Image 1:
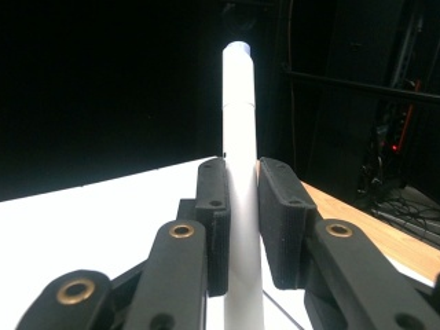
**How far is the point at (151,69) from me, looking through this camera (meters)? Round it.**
0.82 m

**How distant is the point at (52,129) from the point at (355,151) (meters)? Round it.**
1.38 m

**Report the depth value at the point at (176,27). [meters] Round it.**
0.84 m

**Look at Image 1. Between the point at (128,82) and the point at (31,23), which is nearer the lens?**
The point at (31,23)

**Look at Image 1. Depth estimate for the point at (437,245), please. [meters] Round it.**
1.53 m

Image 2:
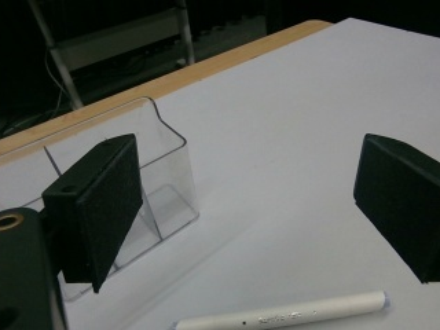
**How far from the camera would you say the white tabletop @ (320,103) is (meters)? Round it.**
0.41 m

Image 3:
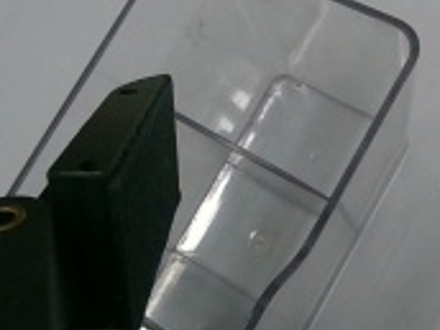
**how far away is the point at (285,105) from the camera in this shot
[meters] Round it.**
0.23 m

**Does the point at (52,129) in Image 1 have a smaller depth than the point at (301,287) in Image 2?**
No

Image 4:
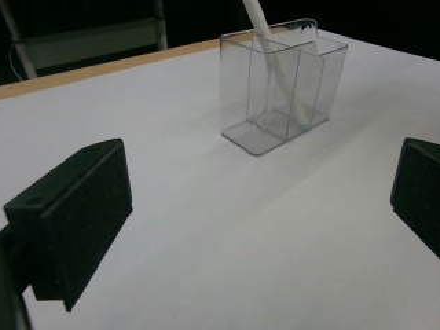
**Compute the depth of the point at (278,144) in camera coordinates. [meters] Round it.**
0.31 m

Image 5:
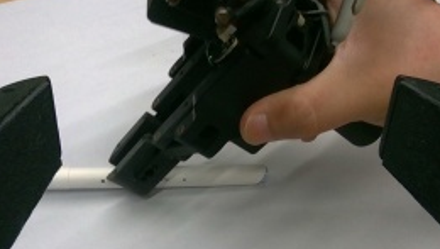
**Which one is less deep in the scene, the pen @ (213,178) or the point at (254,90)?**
The point at (254,90)

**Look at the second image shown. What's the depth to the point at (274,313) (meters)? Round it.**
0.20 m

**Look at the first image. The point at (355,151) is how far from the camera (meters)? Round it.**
1.54 m

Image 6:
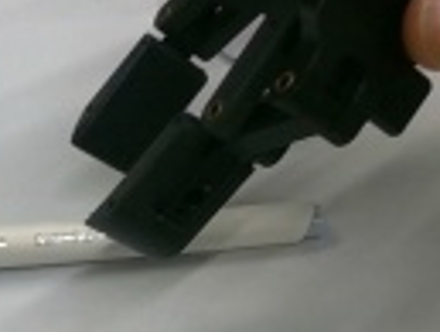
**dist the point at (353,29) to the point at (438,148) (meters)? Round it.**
0.15 m

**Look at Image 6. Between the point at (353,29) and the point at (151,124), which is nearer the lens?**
The point at (353,29)

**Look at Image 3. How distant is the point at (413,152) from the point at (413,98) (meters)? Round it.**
0.02 m

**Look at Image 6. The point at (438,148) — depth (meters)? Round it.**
0.29 m

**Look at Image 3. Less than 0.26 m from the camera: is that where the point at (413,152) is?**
Yes

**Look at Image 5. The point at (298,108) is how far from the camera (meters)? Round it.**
0.15 m

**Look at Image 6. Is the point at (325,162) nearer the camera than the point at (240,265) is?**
No

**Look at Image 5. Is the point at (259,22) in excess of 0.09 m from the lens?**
Yes

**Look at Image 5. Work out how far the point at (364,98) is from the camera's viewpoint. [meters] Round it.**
0.15 m

